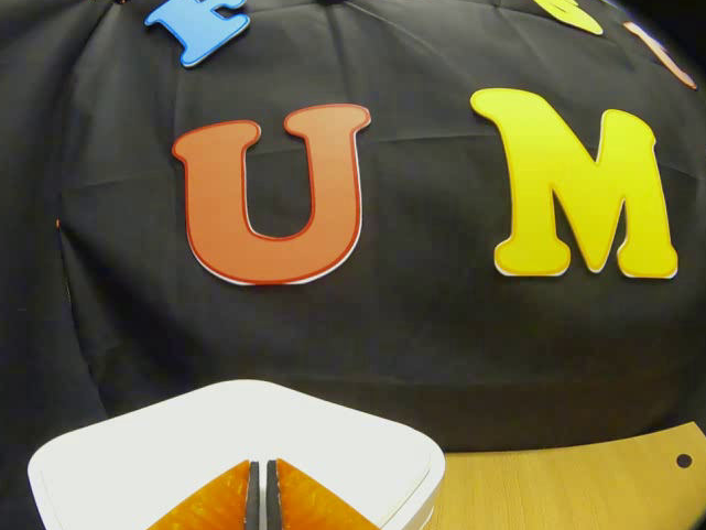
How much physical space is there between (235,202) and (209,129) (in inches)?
5.94

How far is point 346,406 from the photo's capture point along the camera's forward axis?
1.567 feet

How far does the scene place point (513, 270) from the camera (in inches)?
16.51

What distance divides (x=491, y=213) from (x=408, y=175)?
0.119 metres

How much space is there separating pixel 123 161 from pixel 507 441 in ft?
2.748

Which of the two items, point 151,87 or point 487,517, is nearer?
point 487,517

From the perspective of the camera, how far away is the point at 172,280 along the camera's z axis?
1.619 ft

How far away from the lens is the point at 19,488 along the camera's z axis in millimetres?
306

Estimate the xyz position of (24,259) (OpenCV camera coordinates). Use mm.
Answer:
(-570, -42, 424)

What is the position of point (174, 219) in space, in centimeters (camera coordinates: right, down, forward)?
(-27.0, -8.8, 49.3)

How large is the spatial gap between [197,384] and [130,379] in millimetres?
158

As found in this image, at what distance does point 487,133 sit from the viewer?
420 mm

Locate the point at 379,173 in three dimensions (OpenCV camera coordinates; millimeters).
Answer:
(39, -137, 454)

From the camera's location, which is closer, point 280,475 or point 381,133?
point 280,475

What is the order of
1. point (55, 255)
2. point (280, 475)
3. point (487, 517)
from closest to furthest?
point (280, 475) < point (487, 517) < point (55, 255)

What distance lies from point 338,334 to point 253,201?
24.2cm

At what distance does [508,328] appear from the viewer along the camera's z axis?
0.431m

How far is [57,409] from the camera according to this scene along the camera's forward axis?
1.431 feet

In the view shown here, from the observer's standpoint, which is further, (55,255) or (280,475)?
(55,255)

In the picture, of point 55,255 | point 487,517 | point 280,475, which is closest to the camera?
point 280,475

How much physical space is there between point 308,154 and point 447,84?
0.238 meters

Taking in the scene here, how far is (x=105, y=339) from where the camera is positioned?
1.711 ft

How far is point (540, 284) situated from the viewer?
0.416 metres
